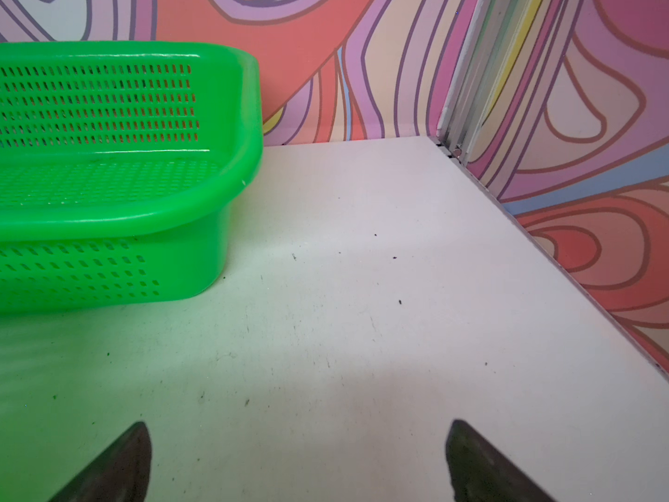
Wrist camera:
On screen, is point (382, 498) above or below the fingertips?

below

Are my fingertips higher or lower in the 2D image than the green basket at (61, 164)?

lower

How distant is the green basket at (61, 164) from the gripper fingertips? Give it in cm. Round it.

37

